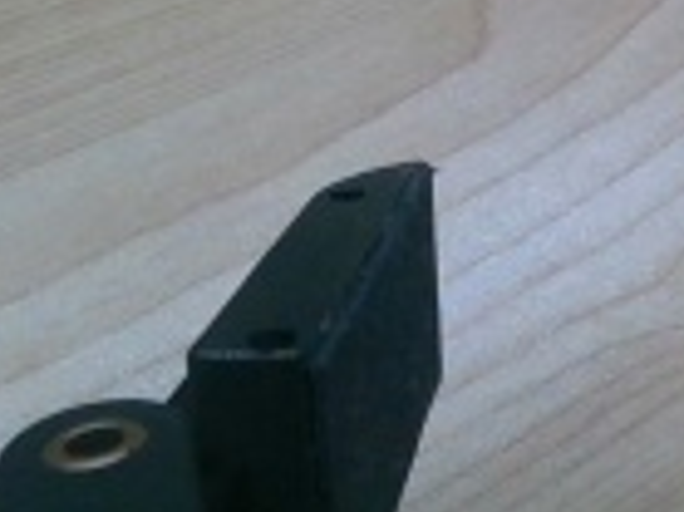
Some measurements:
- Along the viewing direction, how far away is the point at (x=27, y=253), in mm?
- 170 mm
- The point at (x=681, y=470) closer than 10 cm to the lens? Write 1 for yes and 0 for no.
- 0
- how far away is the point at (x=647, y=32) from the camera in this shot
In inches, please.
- 8 in
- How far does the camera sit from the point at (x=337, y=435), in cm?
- 8 cm
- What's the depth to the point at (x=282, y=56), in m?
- 0.19 m
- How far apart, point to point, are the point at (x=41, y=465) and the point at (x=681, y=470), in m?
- 0.11 m
